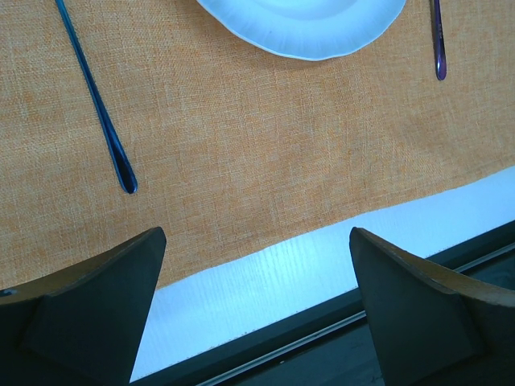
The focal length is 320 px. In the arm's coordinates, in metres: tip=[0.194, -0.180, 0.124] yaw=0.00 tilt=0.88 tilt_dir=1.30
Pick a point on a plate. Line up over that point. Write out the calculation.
Plate: pixel (308, 30)
Going straight down, the gripper lands at: (218, 212)
Gap right in the picture: about 0.064 m
Gap up in the picture: about 0.137 m
Picture right, in the arm's axes = (cos(yaw), sin(yaw)) = (cos(0.00), sin(0.00)) = (1.000, 0.000)
Picture up, in the arm's axes = (-sin(yaw), cos(yaw)) = (0.000, 1.000)
Move = gap right * picture right + gap up * picture up = 0.064 * (1.000, 0.000) + 0.137 * (0.000, 1.000) = (0.064, 0.137) m
Goal = tip + move = (0.194, -0.180) + (0.064, 0.137) = (0.258, -0.043) m
Distance to move = sqrt(0.064^2 + 0.137^2) = 0.151 m
Lined up before the move (within 0.02 m)? 0.151 >= 0.02, so no
